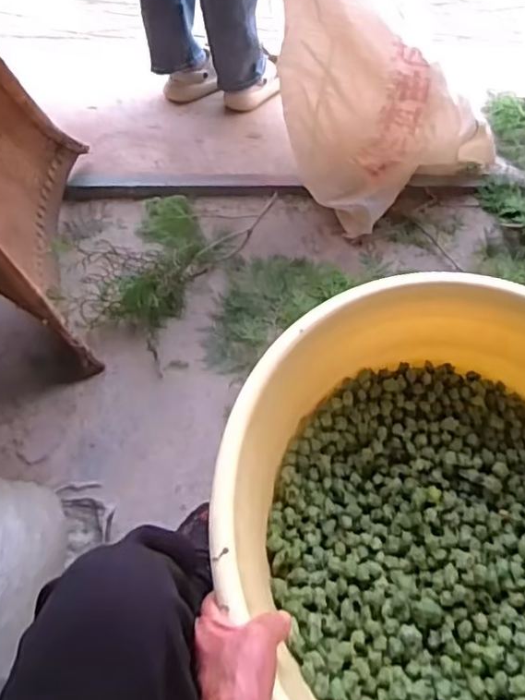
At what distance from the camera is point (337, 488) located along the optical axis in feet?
2.372

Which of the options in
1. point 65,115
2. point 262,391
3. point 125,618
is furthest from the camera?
point 65,115

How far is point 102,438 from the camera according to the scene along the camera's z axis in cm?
99.5

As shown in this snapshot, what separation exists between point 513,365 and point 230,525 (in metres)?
0.386

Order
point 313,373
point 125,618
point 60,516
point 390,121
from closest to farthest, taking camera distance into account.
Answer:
point 125,618 < point 313,373 < point 60,516 < point 390,121

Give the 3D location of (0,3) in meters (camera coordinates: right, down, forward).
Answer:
(-0.959, -1.251, 1.892)

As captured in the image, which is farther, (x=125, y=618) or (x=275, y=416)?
(x=275, y=416)

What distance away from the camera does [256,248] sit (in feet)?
3.700

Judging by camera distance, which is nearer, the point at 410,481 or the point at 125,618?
the point at 125,618

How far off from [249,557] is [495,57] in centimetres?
152.8

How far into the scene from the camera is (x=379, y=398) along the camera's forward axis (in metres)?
0.743

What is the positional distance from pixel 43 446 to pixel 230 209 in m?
0.538

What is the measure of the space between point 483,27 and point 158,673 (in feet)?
6.288

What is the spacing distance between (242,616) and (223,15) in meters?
1.107

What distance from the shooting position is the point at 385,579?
670mm

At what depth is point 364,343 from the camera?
733 millimetres

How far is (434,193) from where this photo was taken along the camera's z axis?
119.5 centimetres

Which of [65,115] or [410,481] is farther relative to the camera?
[65,115]

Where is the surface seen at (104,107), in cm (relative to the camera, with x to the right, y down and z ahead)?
(-39.3, -60.4, 135.3)

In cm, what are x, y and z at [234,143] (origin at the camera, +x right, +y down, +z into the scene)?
(-6.4, -48.6, 128.2)

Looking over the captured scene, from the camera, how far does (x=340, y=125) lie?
107.5cm

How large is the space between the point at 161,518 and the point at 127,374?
9.38 inches

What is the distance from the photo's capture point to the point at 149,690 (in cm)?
45.9
